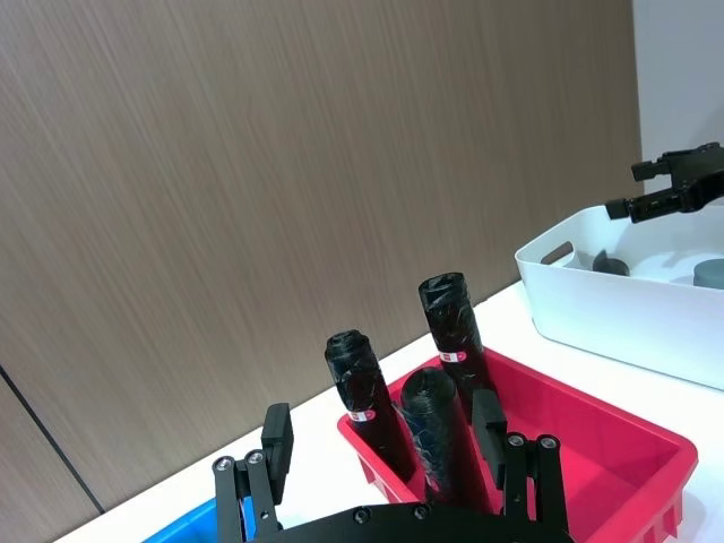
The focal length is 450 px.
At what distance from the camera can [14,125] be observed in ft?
1.370

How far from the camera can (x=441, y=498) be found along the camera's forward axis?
307 mm

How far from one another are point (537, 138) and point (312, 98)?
37.5 cm

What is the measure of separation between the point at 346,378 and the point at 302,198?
0.258 meters

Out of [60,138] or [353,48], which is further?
[353,48]

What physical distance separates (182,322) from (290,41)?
1.148 ft

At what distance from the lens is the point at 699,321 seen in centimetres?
39.2

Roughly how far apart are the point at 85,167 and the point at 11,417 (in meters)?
0.269

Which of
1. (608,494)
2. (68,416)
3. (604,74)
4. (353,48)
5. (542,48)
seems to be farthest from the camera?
(604,74)

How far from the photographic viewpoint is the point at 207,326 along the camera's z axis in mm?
530

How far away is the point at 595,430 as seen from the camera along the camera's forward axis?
36.6 cm

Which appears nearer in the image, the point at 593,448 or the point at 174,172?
the point at 593,448

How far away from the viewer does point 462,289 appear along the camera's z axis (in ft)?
1.397

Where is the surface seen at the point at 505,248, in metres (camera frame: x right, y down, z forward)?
(0.228, -0.027, 0.718)

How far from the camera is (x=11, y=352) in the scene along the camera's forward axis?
1.467 feet

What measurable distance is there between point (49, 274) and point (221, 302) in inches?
6.90

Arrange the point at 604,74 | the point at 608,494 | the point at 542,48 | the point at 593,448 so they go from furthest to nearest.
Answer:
the point at 604,74, the point at 542,48, the point at 593,448, the point at 608,494

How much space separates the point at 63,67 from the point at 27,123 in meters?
0.065

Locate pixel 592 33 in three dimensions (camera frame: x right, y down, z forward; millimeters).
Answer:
(367, -372, 708)

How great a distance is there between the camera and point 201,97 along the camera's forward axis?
48.4cm

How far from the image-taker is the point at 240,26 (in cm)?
48.8

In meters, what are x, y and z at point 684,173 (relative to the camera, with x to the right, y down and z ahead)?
(0.287, -0.082, 0.394)

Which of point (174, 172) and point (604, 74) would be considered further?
point (604, 74)
